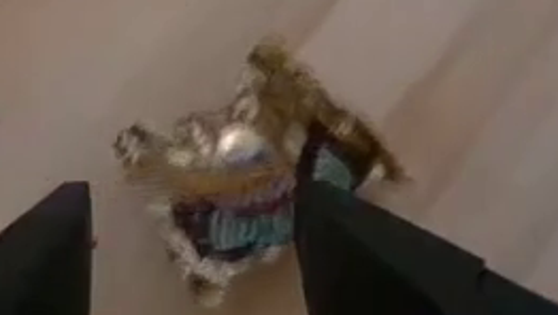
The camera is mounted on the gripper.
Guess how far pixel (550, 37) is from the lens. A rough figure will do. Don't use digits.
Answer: one hundred forty-nine millimetres
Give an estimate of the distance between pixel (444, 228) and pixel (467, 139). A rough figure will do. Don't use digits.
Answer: eighteen millimetres
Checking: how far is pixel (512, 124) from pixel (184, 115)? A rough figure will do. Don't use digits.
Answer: sixty-four millimetres
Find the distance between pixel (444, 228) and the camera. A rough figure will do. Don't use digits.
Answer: one hundred forty-three millimetres
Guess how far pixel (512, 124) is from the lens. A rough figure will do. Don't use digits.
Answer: one hundred forty-six millimetres
